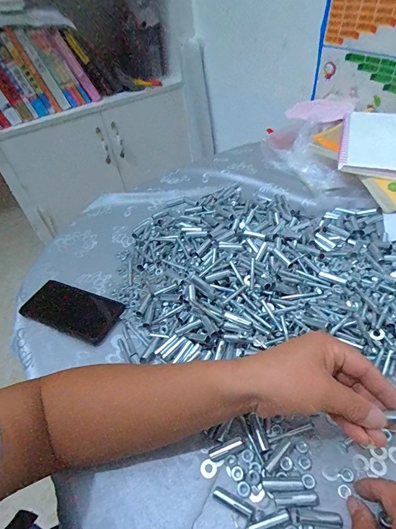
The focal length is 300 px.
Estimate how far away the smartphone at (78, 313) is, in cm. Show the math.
Edges: (32, 295), (113, 327)
Real size parallel to the image plane ≈ 13.9 cm
Size in the image = sqrt((113 - 32)^2 + (327 - 295)^2) = 87 px
Distance from the camera = focal length * real size / size in the image = 300 * 13.9 / 87 = 47.9 cm
